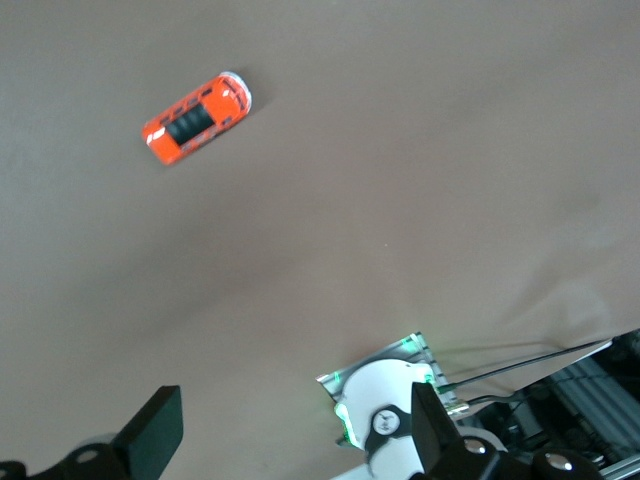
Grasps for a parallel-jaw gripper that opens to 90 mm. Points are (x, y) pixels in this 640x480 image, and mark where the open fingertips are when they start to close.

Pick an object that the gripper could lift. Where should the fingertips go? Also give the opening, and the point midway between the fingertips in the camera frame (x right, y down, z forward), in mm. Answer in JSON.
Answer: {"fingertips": [[181, 88], [218, 141]], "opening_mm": 67, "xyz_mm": [-139, -146, 437]}

